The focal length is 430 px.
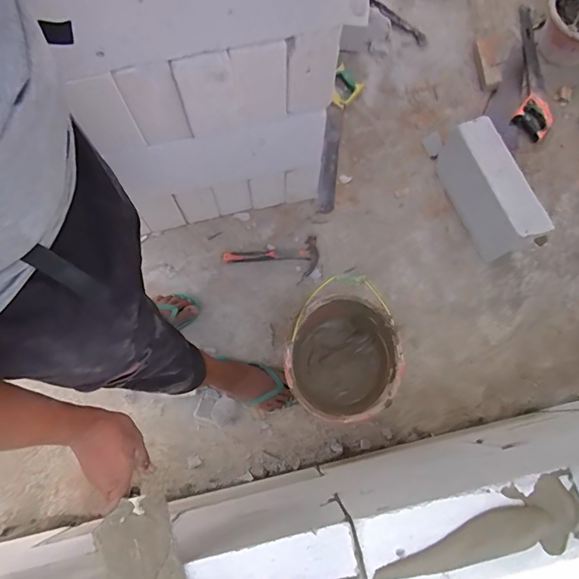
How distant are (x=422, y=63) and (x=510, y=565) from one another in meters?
1.444

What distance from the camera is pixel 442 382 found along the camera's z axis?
3.838 feet

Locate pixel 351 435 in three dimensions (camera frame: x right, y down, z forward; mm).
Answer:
(162, 381, 1118)

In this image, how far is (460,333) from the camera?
119.6 centimetres

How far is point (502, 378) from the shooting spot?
1147 mm

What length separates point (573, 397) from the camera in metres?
1.138

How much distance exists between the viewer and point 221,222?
125.8 cm

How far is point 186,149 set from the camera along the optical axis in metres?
0.931

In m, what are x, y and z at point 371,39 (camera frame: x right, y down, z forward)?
(0.276, -0.839, 1.438)

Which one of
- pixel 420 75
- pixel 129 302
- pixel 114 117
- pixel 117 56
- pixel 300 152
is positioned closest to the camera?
pixel 129 302

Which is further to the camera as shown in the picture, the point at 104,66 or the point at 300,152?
the point at 300,152

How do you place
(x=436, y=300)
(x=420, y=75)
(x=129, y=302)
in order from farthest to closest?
(x=420, y=75), (x=436, y=300), (x=129, y=302)

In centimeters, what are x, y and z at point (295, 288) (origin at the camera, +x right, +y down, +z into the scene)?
(1.7, -0.4, 120.5)

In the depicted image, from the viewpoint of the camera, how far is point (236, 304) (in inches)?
46.92

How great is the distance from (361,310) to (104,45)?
0.770 meters

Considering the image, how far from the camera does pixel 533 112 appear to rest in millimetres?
1323

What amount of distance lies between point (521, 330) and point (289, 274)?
65.4 centimetres

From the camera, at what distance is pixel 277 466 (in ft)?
3.583

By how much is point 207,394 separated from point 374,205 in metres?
0.735

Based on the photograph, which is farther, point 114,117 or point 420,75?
point 420,75

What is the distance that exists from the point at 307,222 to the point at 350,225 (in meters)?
0.126

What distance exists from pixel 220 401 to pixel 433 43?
1.357 m
